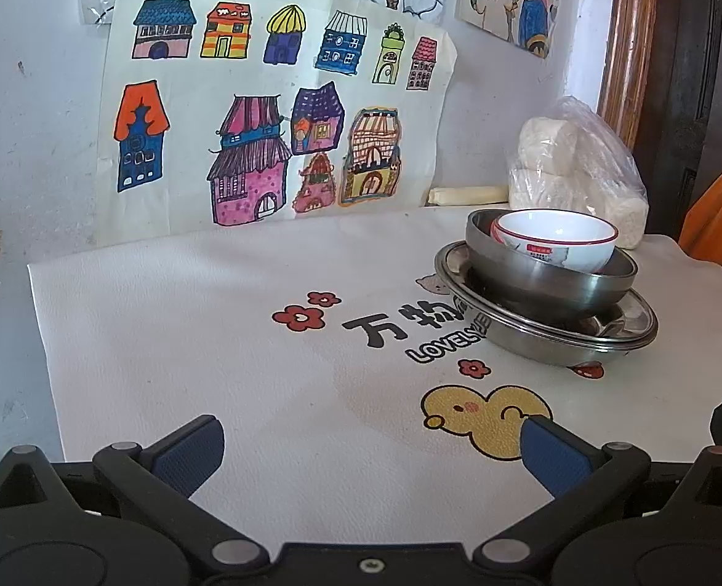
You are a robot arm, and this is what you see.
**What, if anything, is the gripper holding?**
Nothing.

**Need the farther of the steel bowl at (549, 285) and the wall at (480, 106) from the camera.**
wall

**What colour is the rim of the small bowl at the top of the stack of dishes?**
The rim of the small bowl is red.

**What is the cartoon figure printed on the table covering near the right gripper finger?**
It is a yellow cartoon duck.

